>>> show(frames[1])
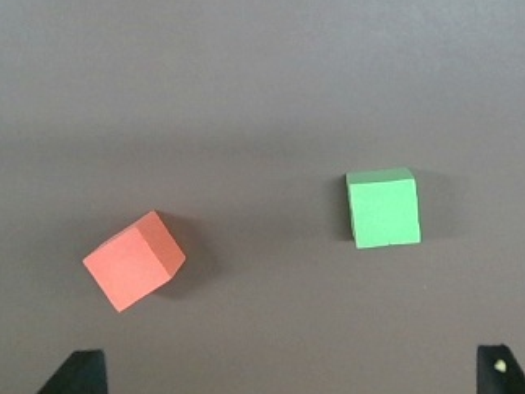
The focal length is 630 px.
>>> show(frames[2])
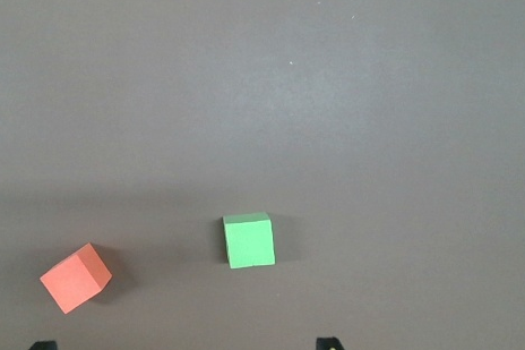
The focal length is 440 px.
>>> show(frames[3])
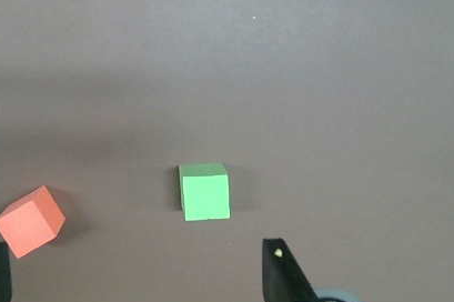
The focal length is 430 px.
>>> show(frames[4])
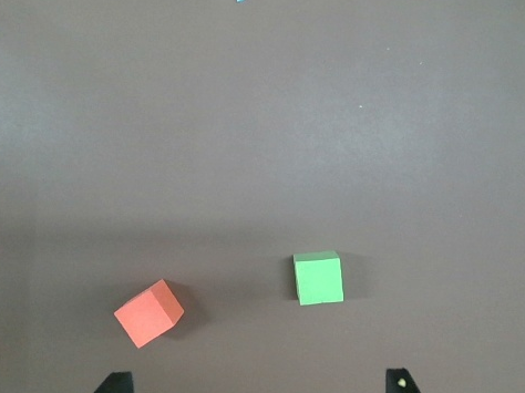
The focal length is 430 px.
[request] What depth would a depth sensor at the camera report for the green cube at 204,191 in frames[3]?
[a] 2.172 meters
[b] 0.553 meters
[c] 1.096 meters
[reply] [b] 0.553 meters
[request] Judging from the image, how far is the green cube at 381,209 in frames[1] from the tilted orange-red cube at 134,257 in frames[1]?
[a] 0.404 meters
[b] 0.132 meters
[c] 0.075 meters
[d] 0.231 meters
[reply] [d] 0.231 meters
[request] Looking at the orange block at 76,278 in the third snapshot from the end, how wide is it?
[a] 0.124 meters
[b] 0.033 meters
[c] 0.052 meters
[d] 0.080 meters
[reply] [d] 0.080 meters
